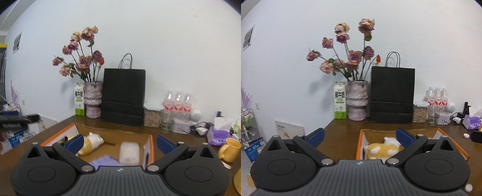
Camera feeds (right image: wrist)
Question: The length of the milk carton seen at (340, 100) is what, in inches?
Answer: 9.2 in

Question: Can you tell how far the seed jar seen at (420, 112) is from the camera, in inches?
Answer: 24.2 in

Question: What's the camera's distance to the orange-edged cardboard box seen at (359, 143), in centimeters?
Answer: 31.6 cm

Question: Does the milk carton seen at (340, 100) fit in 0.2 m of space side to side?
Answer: Yes

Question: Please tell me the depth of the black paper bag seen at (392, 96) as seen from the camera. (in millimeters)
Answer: 625 mm

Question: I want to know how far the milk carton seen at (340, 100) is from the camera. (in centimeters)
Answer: 68.6 cm

